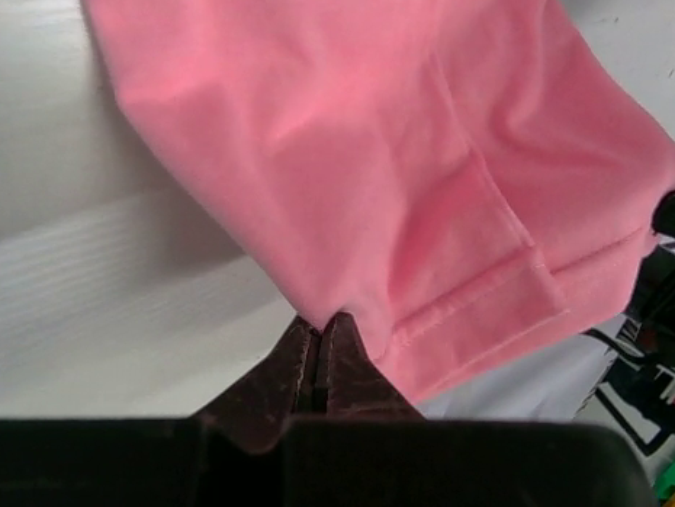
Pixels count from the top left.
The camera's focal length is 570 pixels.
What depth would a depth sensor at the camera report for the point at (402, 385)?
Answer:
Roughly 17.2 cm.
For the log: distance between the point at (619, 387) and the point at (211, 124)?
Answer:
Roughly 172.7 cm.
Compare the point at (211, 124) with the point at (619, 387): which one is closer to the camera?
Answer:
The point at (211, 124).
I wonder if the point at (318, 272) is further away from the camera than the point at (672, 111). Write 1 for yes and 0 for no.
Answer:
0
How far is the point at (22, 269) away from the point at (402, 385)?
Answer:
Roughly 11.4 cm.
